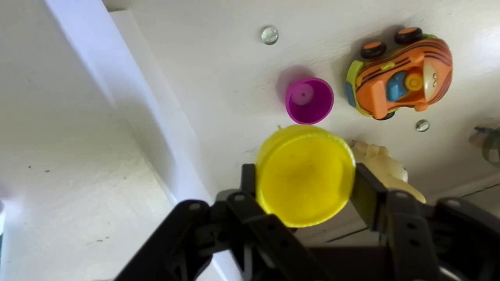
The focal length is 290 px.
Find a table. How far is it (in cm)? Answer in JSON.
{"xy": [218, 51], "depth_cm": 34.7}
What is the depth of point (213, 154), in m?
0.412
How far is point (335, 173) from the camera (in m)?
0.163
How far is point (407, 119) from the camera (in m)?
0.419
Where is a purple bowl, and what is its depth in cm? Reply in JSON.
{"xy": [309, 101], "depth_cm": 38.5}
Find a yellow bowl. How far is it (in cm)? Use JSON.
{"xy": [306, 180], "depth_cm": 16.6}
